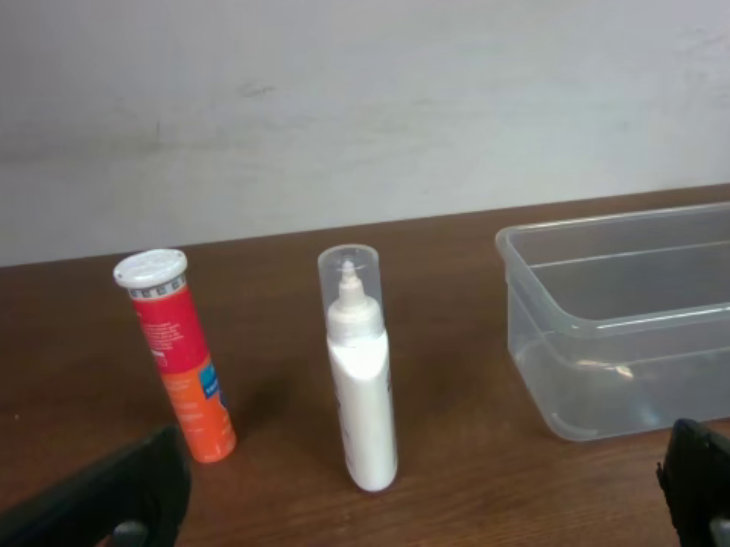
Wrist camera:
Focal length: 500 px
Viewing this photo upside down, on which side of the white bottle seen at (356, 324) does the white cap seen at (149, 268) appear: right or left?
right
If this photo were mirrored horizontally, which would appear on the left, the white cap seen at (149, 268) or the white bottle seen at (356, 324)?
the white bottle
